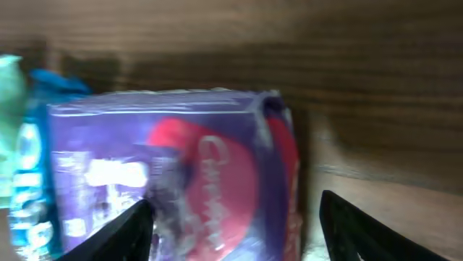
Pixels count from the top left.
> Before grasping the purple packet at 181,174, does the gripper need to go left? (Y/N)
Y
